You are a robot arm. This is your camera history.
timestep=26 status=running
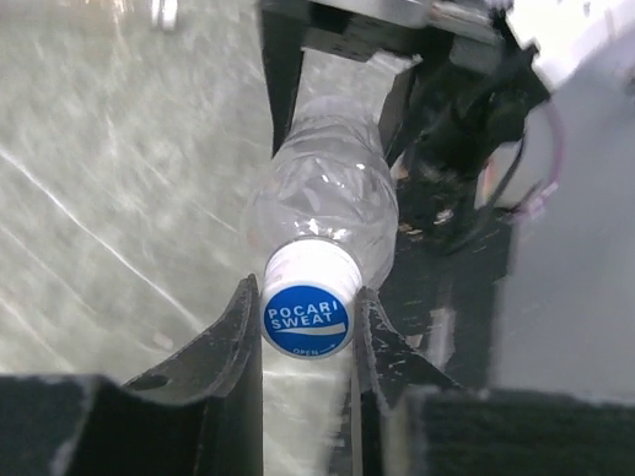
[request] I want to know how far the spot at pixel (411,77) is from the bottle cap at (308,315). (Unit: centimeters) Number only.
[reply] 15.7
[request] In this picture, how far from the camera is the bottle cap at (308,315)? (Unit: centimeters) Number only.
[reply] 13.6
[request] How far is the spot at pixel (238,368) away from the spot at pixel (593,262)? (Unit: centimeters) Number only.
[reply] 47.9
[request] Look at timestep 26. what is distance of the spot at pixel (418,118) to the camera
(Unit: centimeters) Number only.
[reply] 23.7
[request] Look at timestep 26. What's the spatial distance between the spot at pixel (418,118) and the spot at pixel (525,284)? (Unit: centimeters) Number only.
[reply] 26.6
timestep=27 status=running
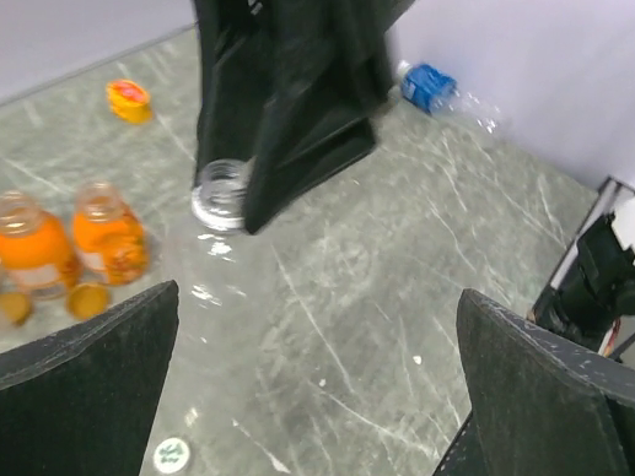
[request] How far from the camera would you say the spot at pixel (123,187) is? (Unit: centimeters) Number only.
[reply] 61.1
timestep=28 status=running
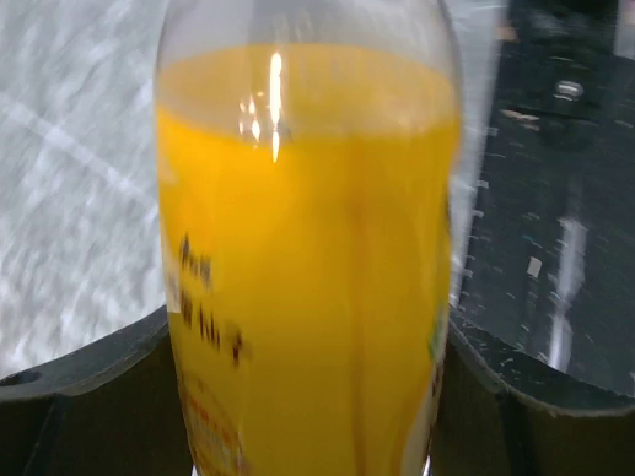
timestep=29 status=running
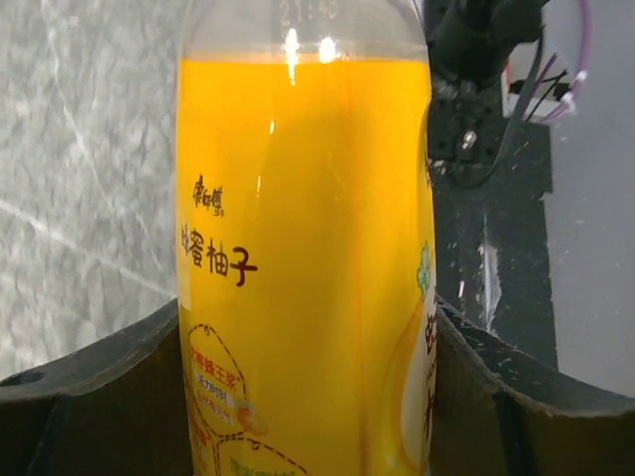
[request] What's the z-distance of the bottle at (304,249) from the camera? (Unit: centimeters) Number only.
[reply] 7.7
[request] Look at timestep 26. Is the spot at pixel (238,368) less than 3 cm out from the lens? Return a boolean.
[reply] false
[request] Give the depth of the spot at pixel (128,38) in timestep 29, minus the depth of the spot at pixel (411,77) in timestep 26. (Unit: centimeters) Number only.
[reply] 15.5
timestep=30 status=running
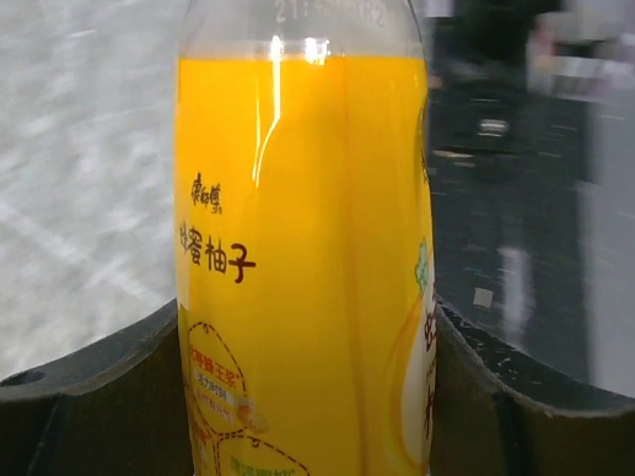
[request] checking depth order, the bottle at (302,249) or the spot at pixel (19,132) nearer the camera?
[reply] bottle at (302,249)
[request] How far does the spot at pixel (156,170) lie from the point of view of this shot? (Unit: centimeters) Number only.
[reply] 36.1
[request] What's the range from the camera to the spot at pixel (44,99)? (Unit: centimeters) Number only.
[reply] 38.4
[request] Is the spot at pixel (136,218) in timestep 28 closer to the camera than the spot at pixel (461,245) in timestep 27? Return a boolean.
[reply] true
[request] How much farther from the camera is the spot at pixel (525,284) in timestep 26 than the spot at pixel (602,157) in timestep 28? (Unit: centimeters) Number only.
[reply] 12.2
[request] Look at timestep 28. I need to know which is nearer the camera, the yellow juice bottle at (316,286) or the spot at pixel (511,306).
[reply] yellow juice bottle at (316,286)
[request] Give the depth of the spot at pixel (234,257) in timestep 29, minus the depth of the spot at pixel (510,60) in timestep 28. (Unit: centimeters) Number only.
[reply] -25.4
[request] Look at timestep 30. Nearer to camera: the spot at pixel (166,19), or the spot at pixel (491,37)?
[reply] spot at pixel (491,37)
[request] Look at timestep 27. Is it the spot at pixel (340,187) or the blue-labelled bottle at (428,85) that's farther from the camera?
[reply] blue-labelled bottle at (428,85)
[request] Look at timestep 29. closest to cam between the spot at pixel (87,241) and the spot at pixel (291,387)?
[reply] spot at pixel (291,387)
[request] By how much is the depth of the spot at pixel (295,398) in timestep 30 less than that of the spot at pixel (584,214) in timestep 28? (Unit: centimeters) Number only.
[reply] 23.2
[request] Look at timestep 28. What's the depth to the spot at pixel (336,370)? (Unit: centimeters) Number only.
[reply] 8.3
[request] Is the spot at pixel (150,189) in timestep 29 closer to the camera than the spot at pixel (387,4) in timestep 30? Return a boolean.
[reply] false
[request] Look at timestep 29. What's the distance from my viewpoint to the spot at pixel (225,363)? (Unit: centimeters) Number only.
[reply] 8.6
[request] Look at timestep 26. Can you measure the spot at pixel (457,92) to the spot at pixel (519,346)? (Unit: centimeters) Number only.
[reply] 26.9
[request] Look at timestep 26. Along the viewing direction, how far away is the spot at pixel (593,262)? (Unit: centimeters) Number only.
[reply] 46.7
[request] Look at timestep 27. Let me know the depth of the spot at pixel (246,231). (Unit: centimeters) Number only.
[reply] 22.8
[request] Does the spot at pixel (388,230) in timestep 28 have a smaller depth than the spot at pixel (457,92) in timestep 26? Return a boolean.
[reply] true
